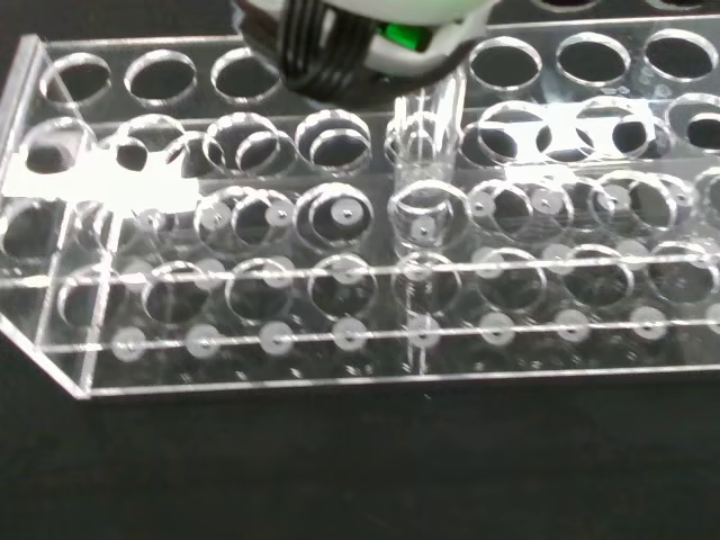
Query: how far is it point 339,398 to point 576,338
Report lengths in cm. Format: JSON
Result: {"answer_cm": 7.9}
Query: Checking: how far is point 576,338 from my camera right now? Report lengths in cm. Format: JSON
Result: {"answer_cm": 22.2}
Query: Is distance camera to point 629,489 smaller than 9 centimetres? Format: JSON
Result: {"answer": false}
